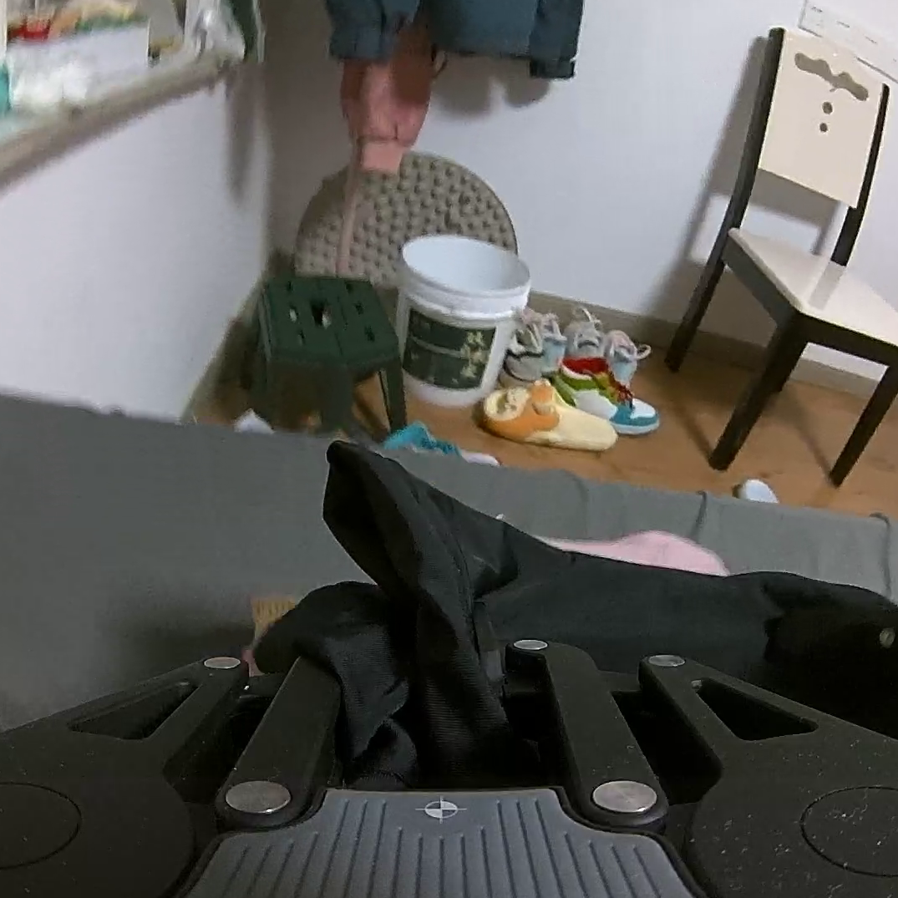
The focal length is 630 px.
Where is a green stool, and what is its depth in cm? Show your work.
Position in the image: (327, 331)
Endpoints: (257, 351), (398, 354)
Size in pixels = √((398 - 257)² + (354 - 351)²) = 141 px
Actual size ≈ 19.5 cm
Distance from the camera = focal length · actual size / size in pixels = 630 · 19.5 / 141 = 87.1 cm
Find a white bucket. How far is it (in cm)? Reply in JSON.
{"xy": [463, 289], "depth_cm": 92.1}
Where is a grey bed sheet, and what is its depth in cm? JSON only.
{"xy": [40, 557], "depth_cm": 25.2}
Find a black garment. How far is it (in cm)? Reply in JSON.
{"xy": [434, 580], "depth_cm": 10.3}
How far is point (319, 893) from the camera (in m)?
0.048
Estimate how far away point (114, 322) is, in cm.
56.5
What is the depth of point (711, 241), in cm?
122.0
